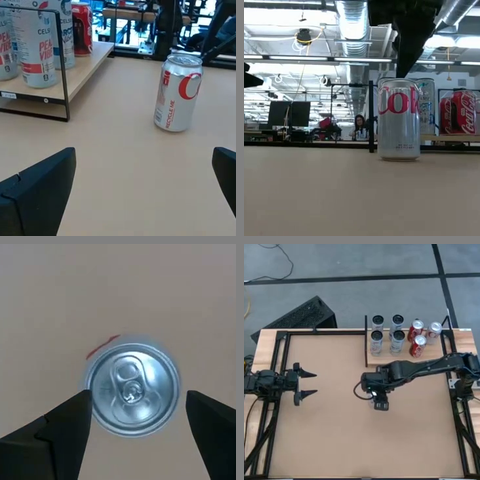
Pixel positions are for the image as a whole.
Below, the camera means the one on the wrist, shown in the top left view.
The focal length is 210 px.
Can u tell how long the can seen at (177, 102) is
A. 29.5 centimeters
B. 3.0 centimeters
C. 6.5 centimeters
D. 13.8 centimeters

D

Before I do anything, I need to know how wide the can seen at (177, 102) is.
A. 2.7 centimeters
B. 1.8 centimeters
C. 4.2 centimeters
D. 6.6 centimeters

D

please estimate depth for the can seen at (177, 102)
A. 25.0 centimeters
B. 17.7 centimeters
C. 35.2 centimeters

C

